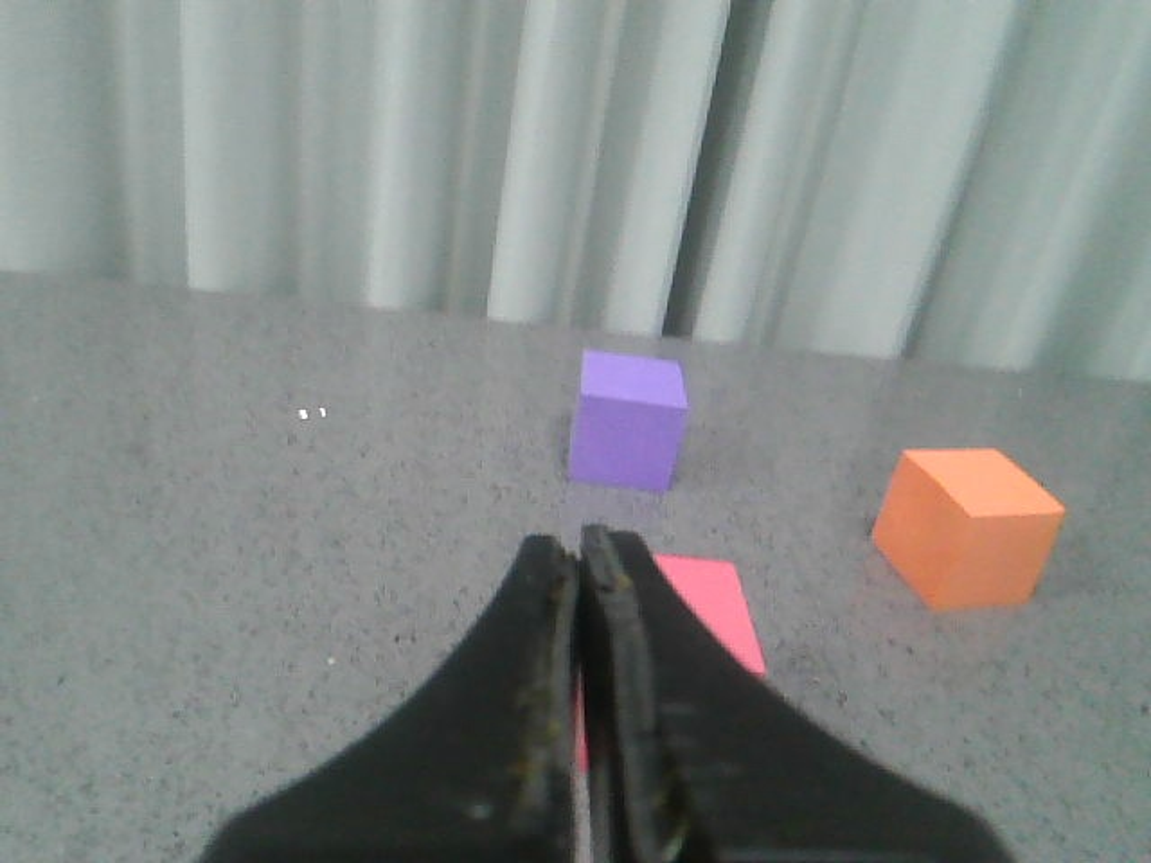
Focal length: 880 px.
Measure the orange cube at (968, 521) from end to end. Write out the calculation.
True size ≈ 9.7 cm
Edges: (937, 610), (994, 450)
Apparent size = √((994 − 937)² + (610 − 450)²) = 170 px
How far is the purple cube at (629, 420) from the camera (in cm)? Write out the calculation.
True size ≈ 7.9 cm
Edges: (621, 486), (637, 356)
Apparent size = √((637 − 621)² + (486 − 356)²) = 131 px
Depth = focal length × true size ÷ apparent size = 880 × 7.9 ÷ 131 = 53.1 cm
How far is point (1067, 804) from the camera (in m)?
0.36
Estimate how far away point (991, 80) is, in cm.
65.5
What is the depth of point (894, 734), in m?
0.38
